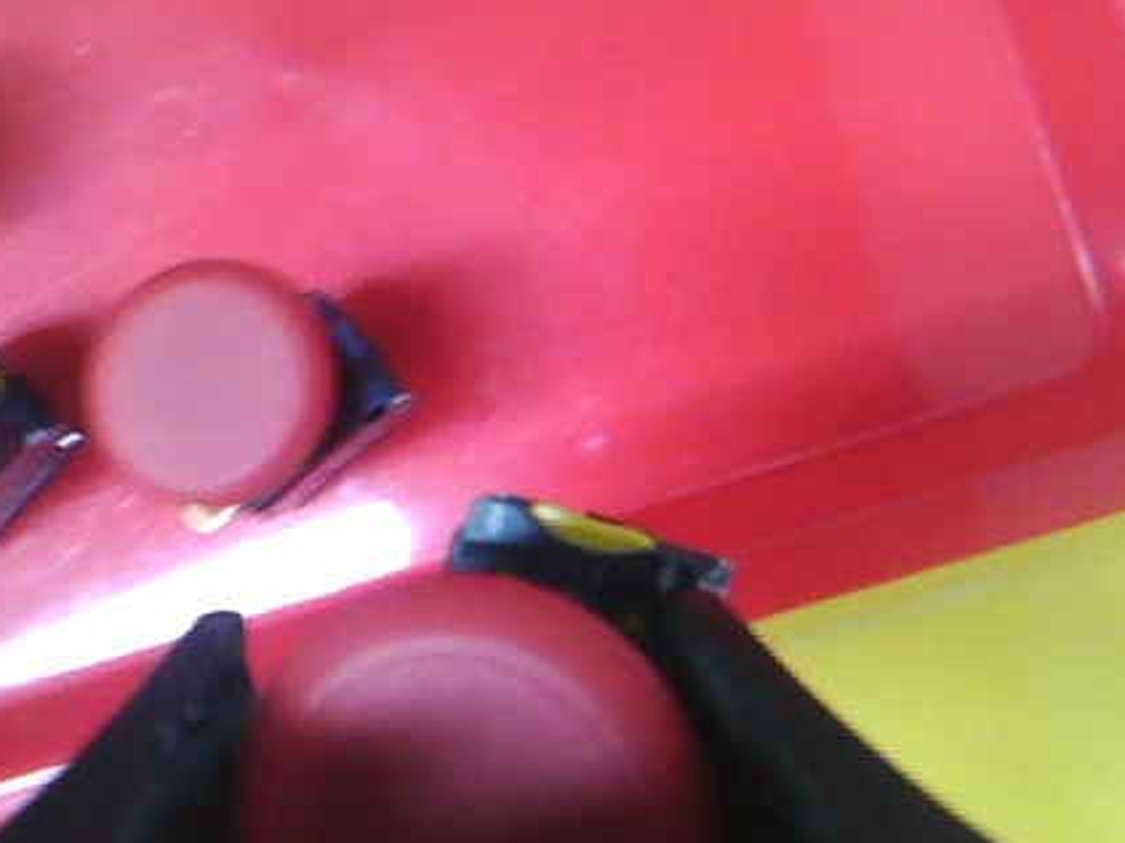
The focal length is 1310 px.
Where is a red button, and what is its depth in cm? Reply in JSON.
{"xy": [481, 804], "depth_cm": 8.9}
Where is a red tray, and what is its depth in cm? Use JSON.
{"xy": [747, 113], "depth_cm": 26.9}
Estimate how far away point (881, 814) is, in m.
0.078
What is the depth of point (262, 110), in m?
0.280
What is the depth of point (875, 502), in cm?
23.3
